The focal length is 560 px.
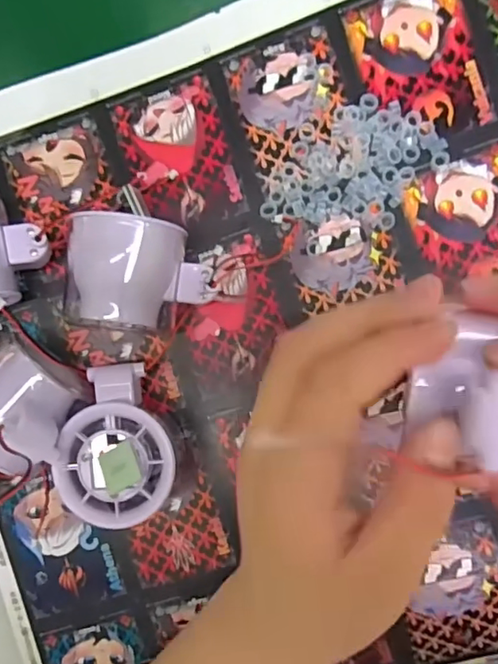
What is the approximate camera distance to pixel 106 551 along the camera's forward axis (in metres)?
0.307

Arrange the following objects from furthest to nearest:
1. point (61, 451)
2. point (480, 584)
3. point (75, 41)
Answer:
point (75, 41) → point (480, 584) → point (61, 451)

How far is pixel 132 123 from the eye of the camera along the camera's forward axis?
1.056 ft

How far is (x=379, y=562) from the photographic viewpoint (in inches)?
6.92

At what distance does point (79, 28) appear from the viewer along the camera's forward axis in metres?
1.491

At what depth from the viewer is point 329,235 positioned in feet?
1.033

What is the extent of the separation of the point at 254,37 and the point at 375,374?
0.229 metres

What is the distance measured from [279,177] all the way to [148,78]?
0.094 meters

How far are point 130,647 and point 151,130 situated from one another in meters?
0.294

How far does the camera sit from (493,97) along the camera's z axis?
0.316 m

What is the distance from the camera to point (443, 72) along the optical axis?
318mm

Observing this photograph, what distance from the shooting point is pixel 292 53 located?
321 mm

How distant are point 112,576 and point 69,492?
7.9cm

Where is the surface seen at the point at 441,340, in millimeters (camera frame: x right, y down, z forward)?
(58, 4, 181)

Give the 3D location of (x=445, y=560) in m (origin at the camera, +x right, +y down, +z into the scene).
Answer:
(0.102, 0.121, 0.296)

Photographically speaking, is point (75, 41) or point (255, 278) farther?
point (75, 41)

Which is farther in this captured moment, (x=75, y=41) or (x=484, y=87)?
(x=75, y=41)

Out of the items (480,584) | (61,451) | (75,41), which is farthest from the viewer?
(75,41)

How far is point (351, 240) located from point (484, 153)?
0.079m

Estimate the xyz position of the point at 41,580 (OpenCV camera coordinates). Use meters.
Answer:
(-0.122, 0.146, 0.305)

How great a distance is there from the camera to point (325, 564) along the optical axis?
0.176 metres

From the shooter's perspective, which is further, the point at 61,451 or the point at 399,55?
the point at 399,55

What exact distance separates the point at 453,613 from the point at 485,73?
28.2cm
